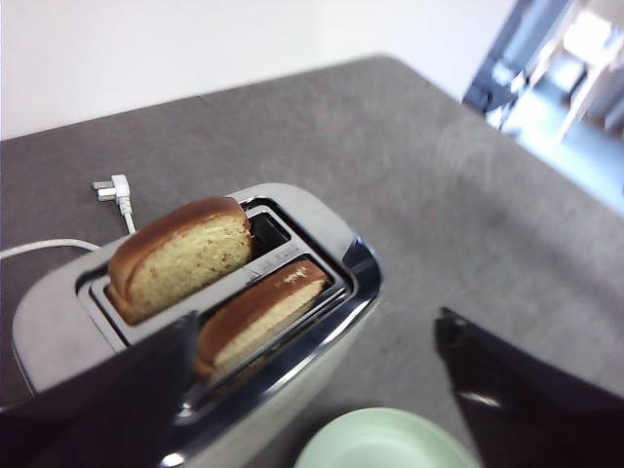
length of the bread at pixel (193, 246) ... 107 millimetres
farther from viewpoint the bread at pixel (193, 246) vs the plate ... the plate
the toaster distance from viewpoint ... 278 millimetres
